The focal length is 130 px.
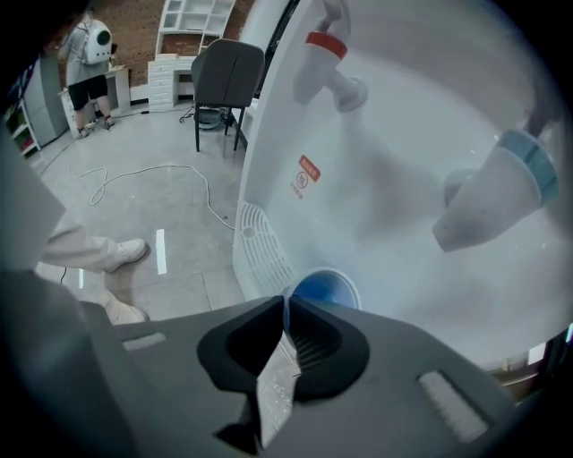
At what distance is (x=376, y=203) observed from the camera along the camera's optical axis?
8.5 centimetres

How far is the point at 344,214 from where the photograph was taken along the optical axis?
4.31 inches

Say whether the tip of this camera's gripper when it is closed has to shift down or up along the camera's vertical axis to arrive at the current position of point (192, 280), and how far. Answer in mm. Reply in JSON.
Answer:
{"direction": "down", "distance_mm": 161}

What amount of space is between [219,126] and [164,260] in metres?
1.507

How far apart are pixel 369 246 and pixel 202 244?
670 millimetres

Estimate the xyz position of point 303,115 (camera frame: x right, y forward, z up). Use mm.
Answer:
(17, 116, 119)

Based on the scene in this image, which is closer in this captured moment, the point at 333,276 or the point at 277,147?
the point at 333,276

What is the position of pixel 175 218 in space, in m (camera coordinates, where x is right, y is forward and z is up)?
(-0.572, 0.581, 0.057)

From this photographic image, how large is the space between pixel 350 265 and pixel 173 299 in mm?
645

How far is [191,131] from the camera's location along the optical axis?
1.006 metres

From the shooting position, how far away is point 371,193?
0.087 m

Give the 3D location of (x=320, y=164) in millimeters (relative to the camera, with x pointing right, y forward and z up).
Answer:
(31, 118, 62)

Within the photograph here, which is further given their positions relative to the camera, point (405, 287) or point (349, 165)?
point (349, 165)

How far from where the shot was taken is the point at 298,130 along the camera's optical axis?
0.126 m

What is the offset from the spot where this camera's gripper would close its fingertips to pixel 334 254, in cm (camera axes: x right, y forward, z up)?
(5.3, 1.8, 2.9)

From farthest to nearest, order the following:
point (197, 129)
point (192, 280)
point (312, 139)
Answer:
point (197, 129) > point (192, 280) > point (312, 139)

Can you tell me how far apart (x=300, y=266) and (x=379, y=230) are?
10.9 centimetres

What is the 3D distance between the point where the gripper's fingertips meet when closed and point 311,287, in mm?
33

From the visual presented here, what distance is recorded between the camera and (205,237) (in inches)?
23.60

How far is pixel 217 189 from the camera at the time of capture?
0.773m

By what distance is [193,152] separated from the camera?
34.10 inches

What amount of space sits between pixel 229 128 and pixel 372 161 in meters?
1.748

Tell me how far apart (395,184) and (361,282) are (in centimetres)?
9.2

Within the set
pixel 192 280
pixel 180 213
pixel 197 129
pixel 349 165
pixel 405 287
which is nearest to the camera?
pixel 405 287

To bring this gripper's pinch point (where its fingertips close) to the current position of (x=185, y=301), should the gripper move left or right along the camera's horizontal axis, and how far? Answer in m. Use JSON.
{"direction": "left", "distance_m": 0.398}

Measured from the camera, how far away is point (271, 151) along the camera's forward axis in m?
0.157

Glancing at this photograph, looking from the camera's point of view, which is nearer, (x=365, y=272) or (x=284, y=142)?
(x=365, y=272)
